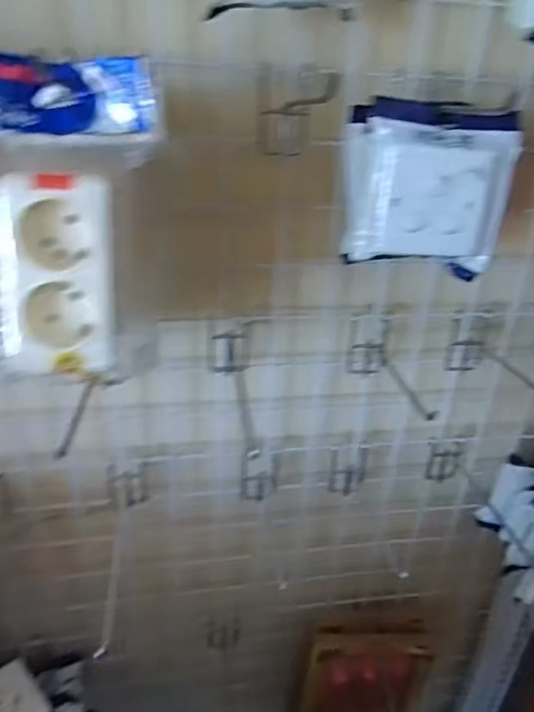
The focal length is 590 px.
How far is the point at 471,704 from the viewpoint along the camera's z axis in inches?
43.50

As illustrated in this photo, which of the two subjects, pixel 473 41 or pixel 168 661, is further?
pixel 168 661

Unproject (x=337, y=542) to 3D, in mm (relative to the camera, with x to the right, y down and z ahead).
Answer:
(98, 252, 827)

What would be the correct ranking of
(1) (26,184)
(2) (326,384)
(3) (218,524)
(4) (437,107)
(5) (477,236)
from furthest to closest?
(3) (218,524), (2) (326,384), (5) (477,236), (4) (437,107), (1) (26,184)

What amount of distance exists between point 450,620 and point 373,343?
582 mm

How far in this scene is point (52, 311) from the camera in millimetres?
342

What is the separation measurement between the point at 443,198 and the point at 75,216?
10.65 inches

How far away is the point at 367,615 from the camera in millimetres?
918

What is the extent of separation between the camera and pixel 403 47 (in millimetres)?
473

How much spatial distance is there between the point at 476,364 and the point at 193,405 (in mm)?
322

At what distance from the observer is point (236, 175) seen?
0.51m

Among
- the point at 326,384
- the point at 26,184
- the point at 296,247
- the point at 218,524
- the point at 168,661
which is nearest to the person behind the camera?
the point at 26,184

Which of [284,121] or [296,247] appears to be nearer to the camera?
[284,121]

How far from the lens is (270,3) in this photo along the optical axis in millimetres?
386

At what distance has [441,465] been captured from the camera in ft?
2.44

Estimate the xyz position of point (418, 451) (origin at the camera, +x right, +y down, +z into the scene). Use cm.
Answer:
(19.0, 11.7, 73.6)

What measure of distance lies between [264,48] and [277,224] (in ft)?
0.49

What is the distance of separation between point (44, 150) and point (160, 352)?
32.4 centimetres

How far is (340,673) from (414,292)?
0.56 m

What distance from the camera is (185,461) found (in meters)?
0.70

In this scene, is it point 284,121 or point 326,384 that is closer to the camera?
point 284,121

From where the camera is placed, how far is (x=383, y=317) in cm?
61.6

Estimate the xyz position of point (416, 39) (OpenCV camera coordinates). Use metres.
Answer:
(0.126, -0.266, 0.466)
